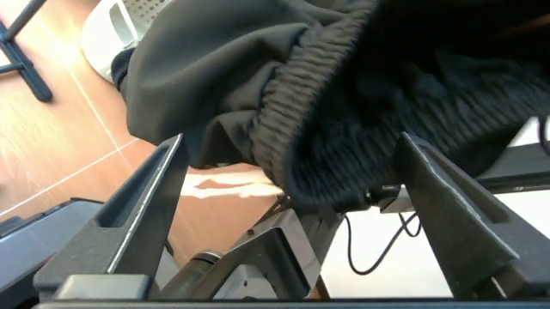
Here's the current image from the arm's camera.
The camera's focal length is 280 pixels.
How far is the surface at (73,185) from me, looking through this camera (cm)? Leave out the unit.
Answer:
95.7
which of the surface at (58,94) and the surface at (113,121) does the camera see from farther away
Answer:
surface at (113,121)
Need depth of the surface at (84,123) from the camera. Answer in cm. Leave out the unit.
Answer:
101.9
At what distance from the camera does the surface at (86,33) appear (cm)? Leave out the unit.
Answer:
102.2
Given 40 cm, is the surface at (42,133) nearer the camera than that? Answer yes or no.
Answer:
no
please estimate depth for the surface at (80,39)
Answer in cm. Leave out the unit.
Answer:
105.0
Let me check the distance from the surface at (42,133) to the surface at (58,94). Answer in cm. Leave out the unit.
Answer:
14.9
